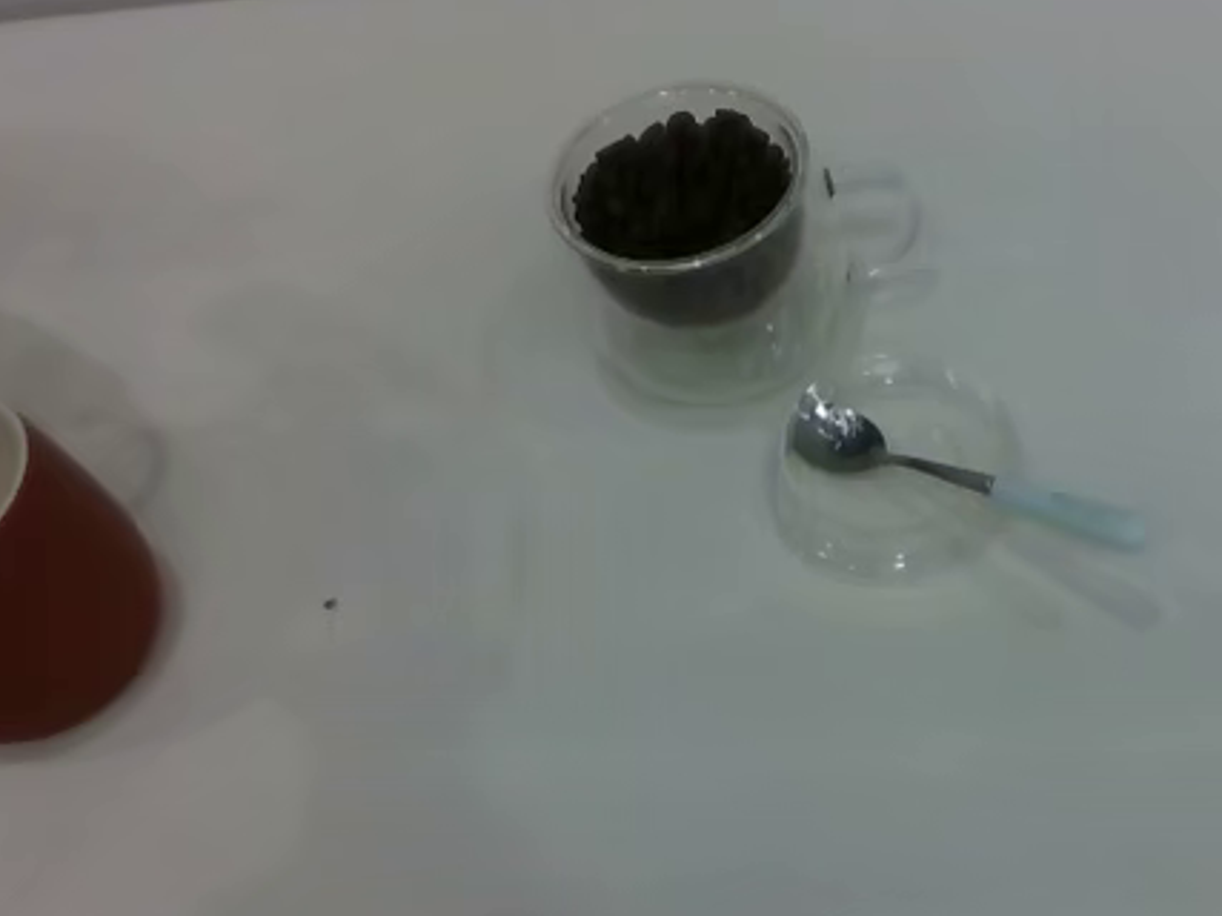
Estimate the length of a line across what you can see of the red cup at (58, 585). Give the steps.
Actual size: about 9.0 cm
Endpoints: (58, 447), (58, 731)
Apparent size = 731 - 447 = 284 px
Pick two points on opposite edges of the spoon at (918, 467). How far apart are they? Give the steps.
Actual size: about 12.5 cm
Endpoints: (796, 419), (1132, 551)
Apparent size = sqrt((1132 - 796)^2 + (551 - 419)^2) = 361 px
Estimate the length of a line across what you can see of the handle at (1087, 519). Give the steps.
Actual size: about 5.4 cm
Endpoints: (990, 492), (1147, 536)
Apparent size = sqrt((1147 - 990)^2 + (536 - 492)^2) = 163 px
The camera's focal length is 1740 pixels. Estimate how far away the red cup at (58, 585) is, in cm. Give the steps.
Distance from the camera = focal length * actual size / apparent size = 1740 * 9.0 / 284 = 55.1 cm
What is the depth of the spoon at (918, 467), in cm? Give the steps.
Distance from the camera = focal length * actual size / apparent size = 1740 * 12.5 / 361 = 60.2 cm
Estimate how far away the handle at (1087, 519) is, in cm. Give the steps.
Distance from the camera = focal length * actual size / apparent size = 1740 * 5.4 / 163 = 57.6 cm
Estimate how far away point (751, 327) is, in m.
0.625
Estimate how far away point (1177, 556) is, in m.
0.554
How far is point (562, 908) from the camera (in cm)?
51.5
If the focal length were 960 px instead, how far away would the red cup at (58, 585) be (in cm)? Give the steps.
Distance from the camera = focal length * actual size / apparent size = 960 * 9.0 / 284 = 30.4 cm
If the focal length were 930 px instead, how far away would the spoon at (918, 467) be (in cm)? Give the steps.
Distance from the camera = focal length * actual size / apparent size = 930 * 12.5 / 361 = 32.2 cm
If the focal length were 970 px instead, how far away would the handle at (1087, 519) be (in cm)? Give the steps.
Distance from the camera = focal length * actual size / apparent size = 970 * 5.4 / 163 = 32.1 cm
